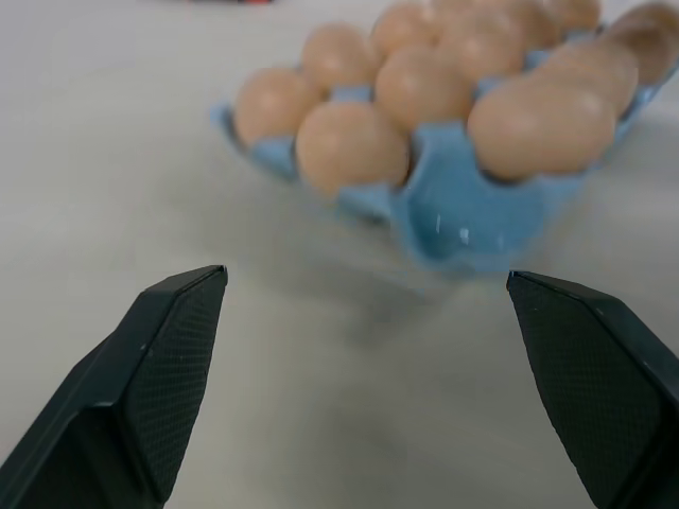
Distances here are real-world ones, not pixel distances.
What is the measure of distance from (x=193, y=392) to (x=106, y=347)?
0.02 meters

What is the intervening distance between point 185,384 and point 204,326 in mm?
14

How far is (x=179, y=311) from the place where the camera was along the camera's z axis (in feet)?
0.24

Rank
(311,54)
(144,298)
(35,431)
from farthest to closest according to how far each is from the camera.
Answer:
(311,54), (144,298), (35,431)

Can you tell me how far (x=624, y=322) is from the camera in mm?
69

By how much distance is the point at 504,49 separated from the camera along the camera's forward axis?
180 mm

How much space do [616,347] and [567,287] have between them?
0.064 ft

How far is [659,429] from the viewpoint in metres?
0.06

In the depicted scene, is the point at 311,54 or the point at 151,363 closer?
the point at 151,363

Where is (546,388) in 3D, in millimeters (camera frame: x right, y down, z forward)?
(43, 27, 86)

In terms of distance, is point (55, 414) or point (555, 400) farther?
point (555, 400)

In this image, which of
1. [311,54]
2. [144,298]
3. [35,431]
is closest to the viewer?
[35,431]

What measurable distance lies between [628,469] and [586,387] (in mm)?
13

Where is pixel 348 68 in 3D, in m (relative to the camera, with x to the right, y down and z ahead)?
(0.004, -0.080, 0.178)

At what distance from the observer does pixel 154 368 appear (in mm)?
64

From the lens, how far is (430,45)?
20.1cm

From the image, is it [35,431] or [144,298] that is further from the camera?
[144,298]

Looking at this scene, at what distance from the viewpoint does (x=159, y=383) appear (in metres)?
0.07

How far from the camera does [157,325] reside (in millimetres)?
67

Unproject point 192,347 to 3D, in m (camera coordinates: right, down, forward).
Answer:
(-0.028, 0.017, 0.079)

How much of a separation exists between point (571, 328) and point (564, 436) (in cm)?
2.0

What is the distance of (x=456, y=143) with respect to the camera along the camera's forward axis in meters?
0.14
